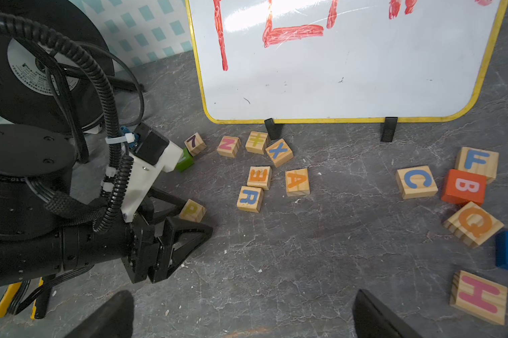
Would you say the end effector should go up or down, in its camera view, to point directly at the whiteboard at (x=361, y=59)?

up

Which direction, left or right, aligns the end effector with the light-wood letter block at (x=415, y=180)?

right

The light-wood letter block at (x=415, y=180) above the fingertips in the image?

yes

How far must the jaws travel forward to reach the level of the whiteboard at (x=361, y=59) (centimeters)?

23.9 cm

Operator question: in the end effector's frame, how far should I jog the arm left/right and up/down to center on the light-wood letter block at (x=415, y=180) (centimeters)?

18.7 cm to the right and 2.2 cm down

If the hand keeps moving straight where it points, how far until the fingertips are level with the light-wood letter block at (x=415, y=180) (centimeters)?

16.0 cm

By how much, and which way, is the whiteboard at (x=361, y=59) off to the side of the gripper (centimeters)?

13.8 cm to the right

